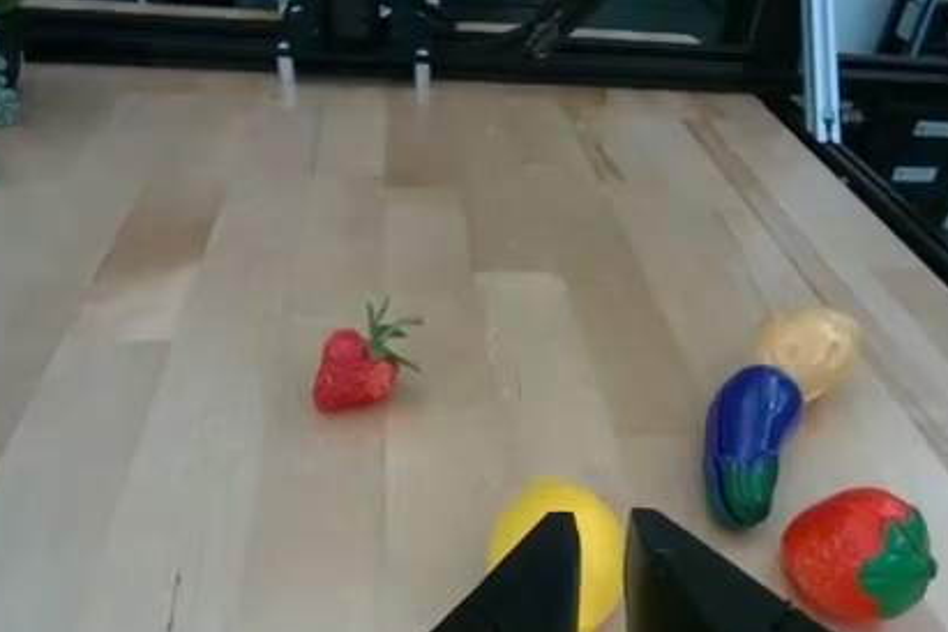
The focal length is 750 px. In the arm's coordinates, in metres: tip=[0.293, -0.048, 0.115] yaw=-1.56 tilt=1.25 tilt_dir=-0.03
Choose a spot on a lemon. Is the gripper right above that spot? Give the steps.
Lemon: pixel (554, 494)
Where the gripper would land: below the picture
Offset right in the picture: about 0.007 m
Offset up in the picture: about 0.094 m
Picture right, in the arm's axes = (cos(yaw), sin(yaw)) = (cos(-1.56), sin(-1.56)) = (0.011, -1.000)
Picture up, in the arm's axes = (-sin(yaw), cos(yaw)) = (1.000, 0.011)
Move = offset right * picture right + offset up * picture up = 0.007 * (0.011, -1.000) + 0.094 * (1.000, 0.011) = (0.094, -0.006) m
Goal = tip + move = (0.293, -0.048) + (0.094, -0.006) = (0.387, -0.054) m
Length of the move = sqrt(0.094^2 + (-0.006)^2) = 0.094 m
Lined up (within 0.02 m)? 0.094 >= 0.02, so no
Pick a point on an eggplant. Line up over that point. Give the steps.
Eggplant: pixel (755, 414)
Where the gripper would land: below the picture
Offset right in the picture: about 0.087 m
Offset up in the picture: about 0.151 m
Picture right, in the arm's axes = (cos(yaw), sin(yaw)) = (cos(-1.56), sin(-1.56)) = (0.011, -1.000)
Picture up, in the arm's axes = (-sin(yaw), cos(yaw)) = (1.000, 0.011)
Move = offset right * picture right + offset up * picture up = 0.087 * (0.011, -1.000) + 0.151 * (1.000, 0.011) = (0.152, -0.085) m
Goal = tip + move = (0.293, -0.048) + (0.152, -0.085) = (0.445, -0.133) m
Length of the move = sqrt(0.152^2 + (-0.085)^2) = 0.174 m
Already lined up (within 0.02 m)? 0.174 >= 0.02, so no
